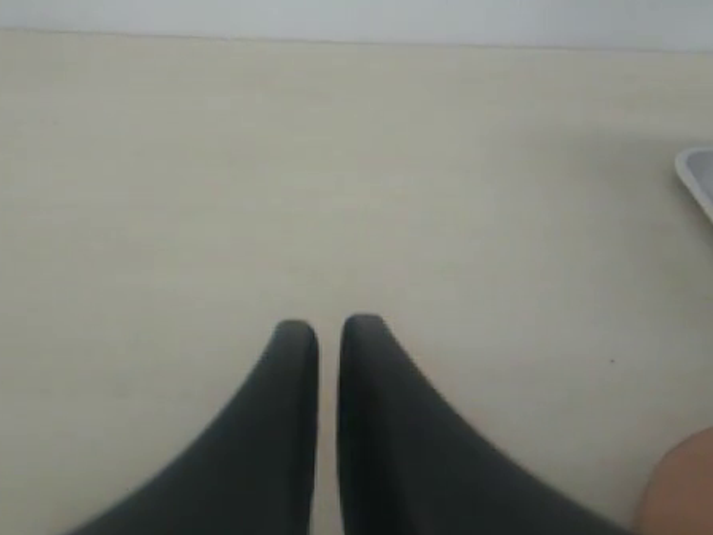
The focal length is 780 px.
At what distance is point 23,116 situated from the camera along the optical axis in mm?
531

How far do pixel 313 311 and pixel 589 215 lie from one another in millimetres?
186

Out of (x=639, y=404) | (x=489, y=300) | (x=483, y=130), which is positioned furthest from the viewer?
(x=483, y=130)

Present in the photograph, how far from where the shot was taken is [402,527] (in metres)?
0.065

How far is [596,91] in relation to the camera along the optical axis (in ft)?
1.973

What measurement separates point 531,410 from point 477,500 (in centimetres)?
29.0

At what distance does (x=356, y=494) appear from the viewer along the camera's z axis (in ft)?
0.324

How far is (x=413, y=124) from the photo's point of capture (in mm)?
548

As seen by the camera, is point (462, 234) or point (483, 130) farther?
point (483, 130)

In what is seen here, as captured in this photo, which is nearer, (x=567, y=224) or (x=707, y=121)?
(x=567, y=224)

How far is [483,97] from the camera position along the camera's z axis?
586 millimetres

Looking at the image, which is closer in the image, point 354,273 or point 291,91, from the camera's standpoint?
point 354,273

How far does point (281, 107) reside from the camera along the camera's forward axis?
560 mm

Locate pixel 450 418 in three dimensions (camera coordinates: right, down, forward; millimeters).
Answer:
(10, 16, 87)

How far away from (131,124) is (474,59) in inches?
11.27

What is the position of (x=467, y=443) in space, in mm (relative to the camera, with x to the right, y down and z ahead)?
(11, 18, 83)

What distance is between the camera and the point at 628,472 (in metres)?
0.328

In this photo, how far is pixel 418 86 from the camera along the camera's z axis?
23.44 inches

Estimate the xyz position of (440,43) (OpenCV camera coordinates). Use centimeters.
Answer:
(7.1, -19.0, 65.2)

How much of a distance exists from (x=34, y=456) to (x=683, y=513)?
0.250 metres

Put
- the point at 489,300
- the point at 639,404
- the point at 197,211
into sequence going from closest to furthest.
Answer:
the point at 639,404, the point at 489,300, the point at 197,211

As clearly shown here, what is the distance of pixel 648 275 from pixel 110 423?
11.13 inches

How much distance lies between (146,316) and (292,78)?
280mm
